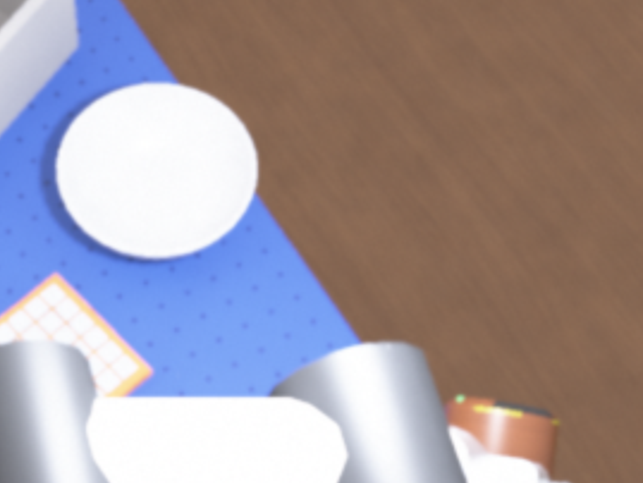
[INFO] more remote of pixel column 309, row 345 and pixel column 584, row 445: pixel column 584, row 445
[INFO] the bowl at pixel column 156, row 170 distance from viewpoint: 4.9ft
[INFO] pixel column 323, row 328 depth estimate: 4.7ft
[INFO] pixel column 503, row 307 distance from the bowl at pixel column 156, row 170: 3.7ft
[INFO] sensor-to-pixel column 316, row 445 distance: 2.9ft
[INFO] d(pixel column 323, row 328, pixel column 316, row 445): 1.8ft
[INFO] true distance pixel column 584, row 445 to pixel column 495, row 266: 1.1ft
